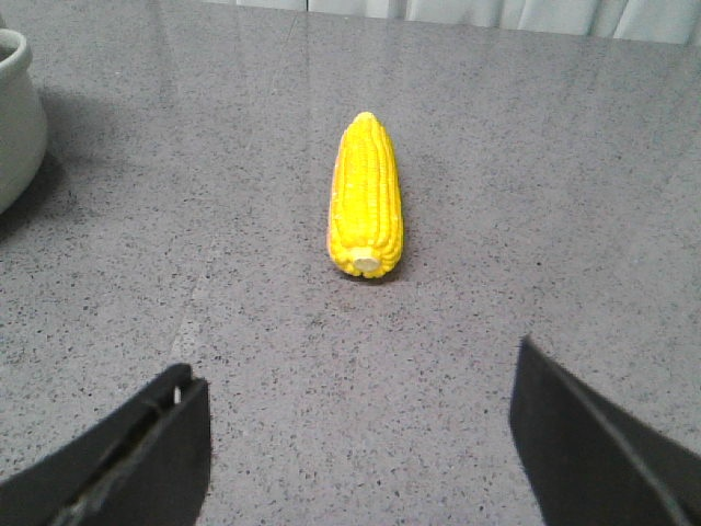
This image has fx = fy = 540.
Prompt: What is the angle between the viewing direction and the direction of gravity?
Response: about 44°

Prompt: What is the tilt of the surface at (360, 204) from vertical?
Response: about 82°

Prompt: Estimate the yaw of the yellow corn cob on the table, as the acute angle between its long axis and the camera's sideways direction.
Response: about 90°

